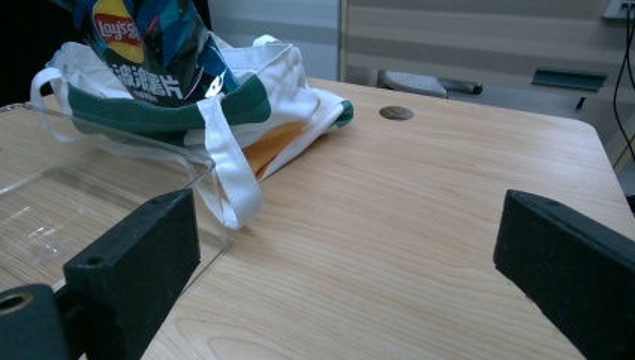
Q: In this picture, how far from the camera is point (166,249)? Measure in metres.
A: 0.076 metres
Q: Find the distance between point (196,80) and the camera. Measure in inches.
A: 11.6 inches
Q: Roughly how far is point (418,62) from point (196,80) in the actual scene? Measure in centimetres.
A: 128.8 centimetres
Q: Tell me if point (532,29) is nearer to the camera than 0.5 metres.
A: no
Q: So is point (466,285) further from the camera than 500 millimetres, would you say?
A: no
